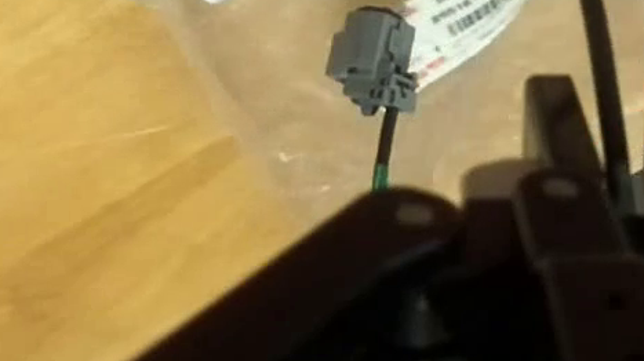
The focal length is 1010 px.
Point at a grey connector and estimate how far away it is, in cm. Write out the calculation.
Pixel: (373, 44)
Opposite edges: (369, 7), (372, 114)
Apparent span = sqrt((372 - 369)^2 + (114 - 7)^2) = 107 px
Physical span ≈ 4.3 cm
Distance = focal length * physical span / apparent span = 1010 * 4.3 / 107 = 40.6 cm
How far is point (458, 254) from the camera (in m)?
0.118
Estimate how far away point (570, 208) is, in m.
0.122
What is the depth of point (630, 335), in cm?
9.2
